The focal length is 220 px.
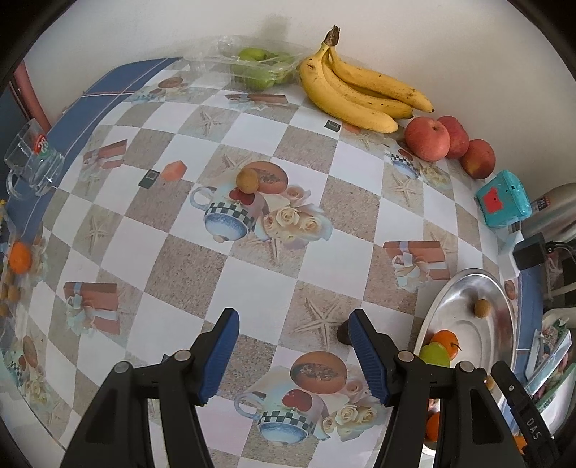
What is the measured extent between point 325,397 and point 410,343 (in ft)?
0.342

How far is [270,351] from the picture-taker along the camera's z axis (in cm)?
16.8

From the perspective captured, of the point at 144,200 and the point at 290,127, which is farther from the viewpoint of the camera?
the point at 290,127

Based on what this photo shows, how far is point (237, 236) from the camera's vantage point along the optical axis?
0.668 ft

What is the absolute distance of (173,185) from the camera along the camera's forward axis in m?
0.215

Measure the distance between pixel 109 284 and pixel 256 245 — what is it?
0.160 m

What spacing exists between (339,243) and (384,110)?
0.231 meters

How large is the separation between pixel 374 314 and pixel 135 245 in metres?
0.246

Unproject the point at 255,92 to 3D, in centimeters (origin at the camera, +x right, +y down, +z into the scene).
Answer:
(-5.1, -22.3, 29.3)

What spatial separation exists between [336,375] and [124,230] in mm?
256

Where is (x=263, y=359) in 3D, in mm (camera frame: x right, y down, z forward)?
(-21, 105, 164)

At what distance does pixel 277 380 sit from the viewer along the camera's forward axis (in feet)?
0.518

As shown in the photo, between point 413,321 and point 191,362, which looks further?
point 413,321

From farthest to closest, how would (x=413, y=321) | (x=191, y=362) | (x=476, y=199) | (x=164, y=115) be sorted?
1. (x=476, y=199)
2. (x=164, y=115)
3. (x=413, y=321)
4. (x=191, y=362)

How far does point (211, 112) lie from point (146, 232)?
0.594ft

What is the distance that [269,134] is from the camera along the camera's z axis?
0.255 metres

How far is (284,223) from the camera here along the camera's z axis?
213mm

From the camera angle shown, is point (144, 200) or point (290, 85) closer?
point (144, 200)

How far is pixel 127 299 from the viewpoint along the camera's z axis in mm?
164

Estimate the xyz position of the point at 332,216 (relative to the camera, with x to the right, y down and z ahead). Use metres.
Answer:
(0.046, -0.019, 0.225)

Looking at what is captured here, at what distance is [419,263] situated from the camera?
0.716ft

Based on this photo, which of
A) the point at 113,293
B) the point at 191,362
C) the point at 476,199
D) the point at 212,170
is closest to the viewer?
the point at 191,362

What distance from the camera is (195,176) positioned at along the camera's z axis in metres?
0.222
